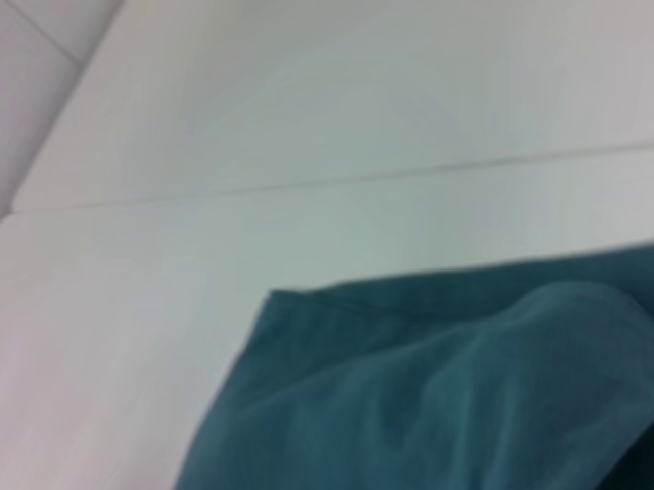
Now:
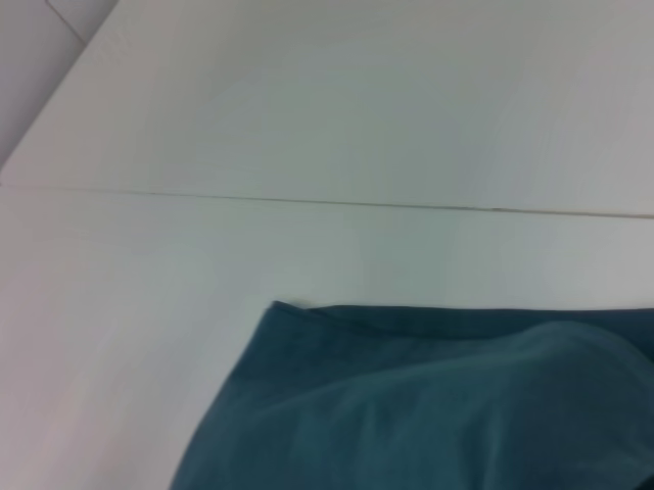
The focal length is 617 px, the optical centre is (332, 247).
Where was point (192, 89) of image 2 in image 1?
[184, 94]
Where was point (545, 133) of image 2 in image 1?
[538, 82]
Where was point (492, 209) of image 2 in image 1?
[488, 168]
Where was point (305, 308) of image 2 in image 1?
[304, 292]
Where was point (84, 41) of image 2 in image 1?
[82, 65]
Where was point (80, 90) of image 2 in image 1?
[79, 112]
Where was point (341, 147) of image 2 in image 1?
[331, 128]
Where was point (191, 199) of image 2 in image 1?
[187, 200]
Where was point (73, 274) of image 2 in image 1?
[77, 288]
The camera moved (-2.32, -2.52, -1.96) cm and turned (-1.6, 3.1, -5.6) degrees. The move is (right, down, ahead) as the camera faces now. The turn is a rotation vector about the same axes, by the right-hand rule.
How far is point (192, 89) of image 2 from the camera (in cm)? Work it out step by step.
In image 1: (184, 94)
Lens distortion: small
Corrected for the turn = (184, 94) rotated by (1.6, -3.1, 5.6) degrees = (164, 58)
Disparity in y = 58 - 89 = -31 px
Pixels from centre = 58 - 247 = -189 px
Depth = (focal length * move down - pixels from centre * move ahead) / disparity = (617 * (-2.52) - (-189) * (-1.96)) / (-31) = (-1554.84 - 370.44) / (-31) = -1925.28 / (-31) = 62.1 cm
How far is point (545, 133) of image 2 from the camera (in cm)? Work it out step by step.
In image 1: (538, 82)
Lens distortion: small
Corrected for the turn = (538, 82) rotated by (1.6, -3.1, 5.6) degrees = (519, 86)
Disparity in y = 86 - 133 = -47 px
Pixels from centre = 86 - 247 = -161 px
Depth = (focal length * move down - pixels from centre * move ahead) / disparity = (617 * (-2.52) - (-161) * (-1.96)) / (-47) = (-1554.84 - 315.56) / (-47) = -1870.4 / (-47) = 39.8 cm
